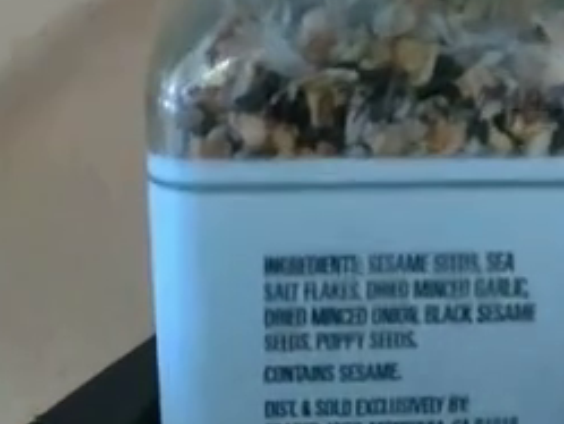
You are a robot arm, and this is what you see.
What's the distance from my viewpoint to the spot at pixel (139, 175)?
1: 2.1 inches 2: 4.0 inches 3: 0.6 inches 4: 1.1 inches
2
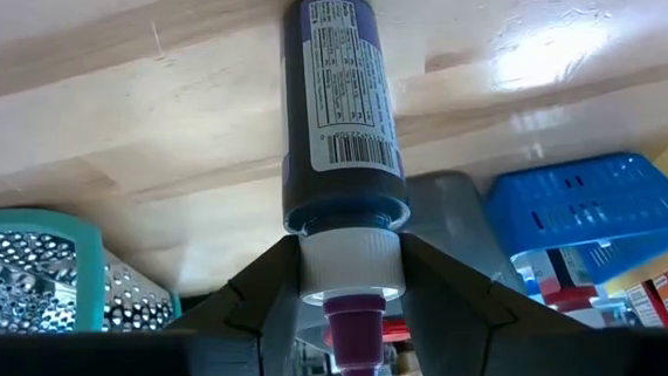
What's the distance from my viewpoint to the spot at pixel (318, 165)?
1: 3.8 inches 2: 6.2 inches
1
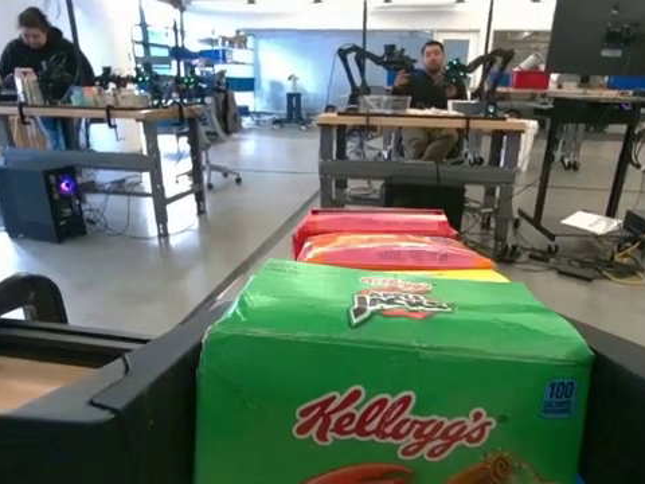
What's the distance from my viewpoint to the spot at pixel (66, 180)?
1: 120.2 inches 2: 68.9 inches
1
